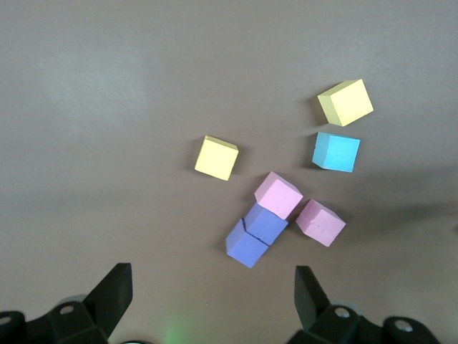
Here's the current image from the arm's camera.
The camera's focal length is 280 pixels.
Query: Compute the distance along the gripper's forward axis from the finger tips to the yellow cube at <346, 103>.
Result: 33.0 centimeters
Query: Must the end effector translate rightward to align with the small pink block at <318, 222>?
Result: Yes
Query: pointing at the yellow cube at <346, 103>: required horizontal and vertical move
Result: Right: 20.9 centimeters / up: 15.8 centimeters
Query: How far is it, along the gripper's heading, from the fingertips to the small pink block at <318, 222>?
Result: 37.3 centimeters
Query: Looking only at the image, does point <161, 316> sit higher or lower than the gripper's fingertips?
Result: Lower
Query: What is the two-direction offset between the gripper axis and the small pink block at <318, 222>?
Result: Right: 18.1 centimeters / down: 6.3 centimeters
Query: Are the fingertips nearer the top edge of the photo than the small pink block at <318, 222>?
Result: No
